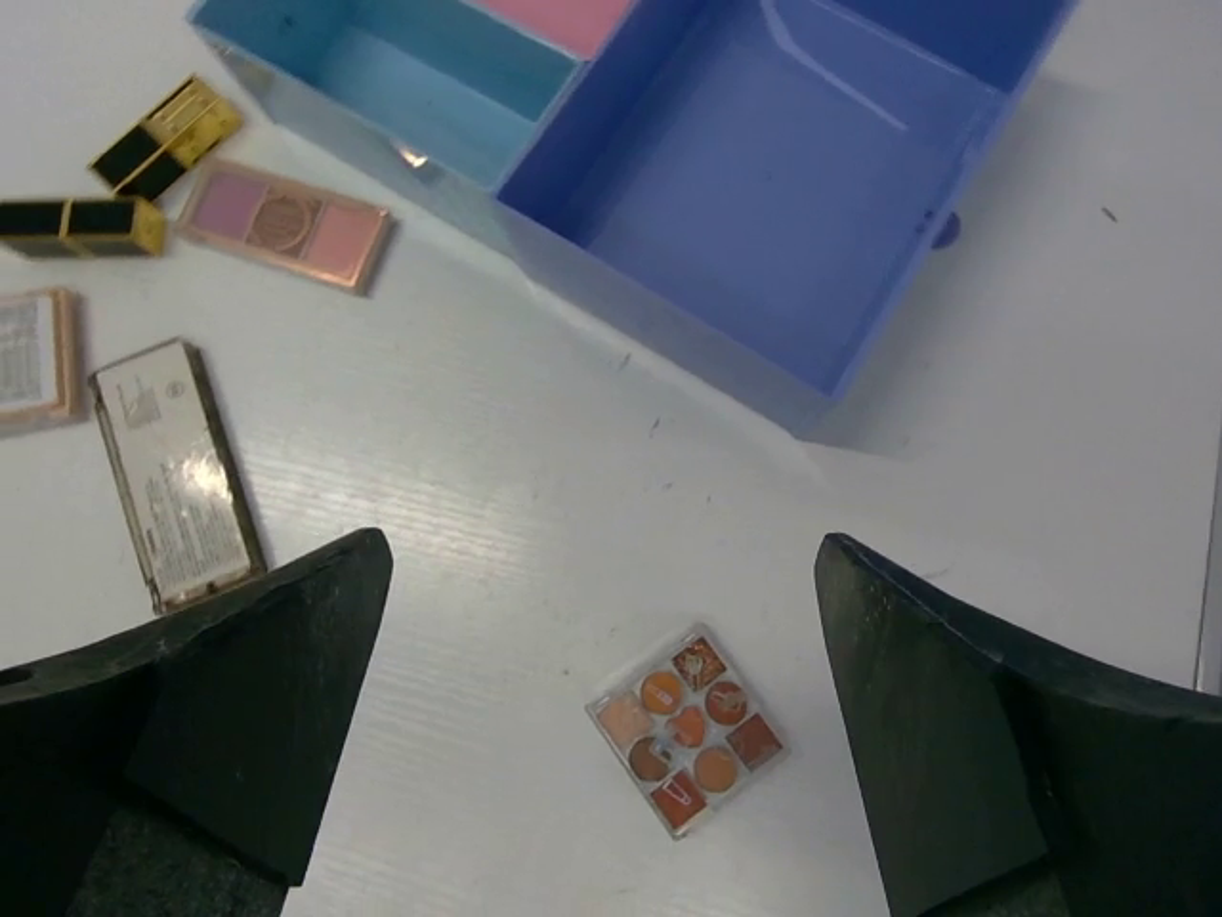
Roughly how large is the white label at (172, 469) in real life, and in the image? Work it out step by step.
True size ≈ 12.1 cm
Edges: (140, 356), (206, 586)
Apparent size = √((206 − 140)² + (586 − 356)²) = 239 px
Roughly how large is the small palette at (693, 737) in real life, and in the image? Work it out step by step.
True size ≈ 6.9 cm
Edges: (641, 667), (734, 793)
Apparent size = √((734 − 641)² + (793 − 667)²) = 157 px
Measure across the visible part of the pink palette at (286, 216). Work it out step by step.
True size ≈ 4.5 cm
Edges: (271, 263), (297, 183)
Apparent size = √((297 − 271)² + (263 − 183)²) = 84 px
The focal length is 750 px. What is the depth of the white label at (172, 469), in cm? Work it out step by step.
Depth = focal length × true size ÷ apparent size = 750 × 12.1 ÷ 239 = 38.0 cm
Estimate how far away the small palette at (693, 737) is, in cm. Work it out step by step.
Depth = focal length × true size ÷ apparent size = 750 × 6.9 ÷ 157 = 33.0 cm
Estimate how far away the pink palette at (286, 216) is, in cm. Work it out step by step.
Depth = focal length × true size ÷ apparent size = 750 × 4.5 ÷ 84 = 40.2 cm
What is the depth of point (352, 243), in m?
0.382
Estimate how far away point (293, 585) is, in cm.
11.1
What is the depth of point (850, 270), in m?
0.375
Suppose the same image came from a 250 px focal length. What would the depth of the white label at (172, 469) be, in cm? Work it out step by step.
Depth = focal length × true size ÷ apparent size = 250 × 12.1 ÷ 239 = 12.7 cm
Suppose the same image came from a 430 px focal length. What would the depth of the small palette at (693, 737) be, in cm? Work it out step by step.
Depth = focal length × true size ÷ apparent size = 430 × 6.9 ÷ 157 = 18.9 cm
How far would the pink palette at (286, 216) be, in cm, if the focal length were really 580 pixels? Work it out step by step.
Depth = focal length × true size ÷ apparent size = 580 × 4.5 ÷ 84 = 31.1 cm
